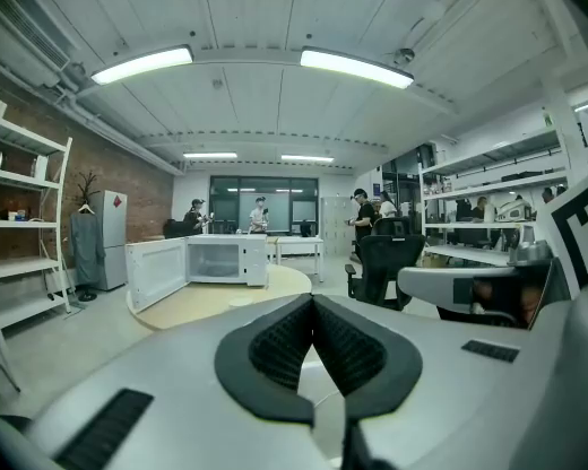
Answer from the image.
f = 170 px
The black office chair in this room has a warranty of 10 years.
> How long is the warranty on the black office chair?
10 years
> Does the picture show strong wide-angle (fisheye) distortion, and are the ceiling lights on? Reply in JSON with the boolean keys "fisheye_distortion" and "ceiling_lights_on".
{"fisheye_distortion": true, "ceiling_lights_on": true}
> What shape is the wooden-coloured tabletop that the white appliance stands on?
The tabletop is rounded.
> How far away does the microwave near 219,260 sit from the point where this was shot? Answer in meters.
0.90 metres
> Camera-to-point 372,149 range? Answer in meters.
3.43 metres
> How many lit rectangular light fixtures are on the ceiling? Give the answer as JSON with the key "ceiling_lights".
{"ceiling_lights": 4}
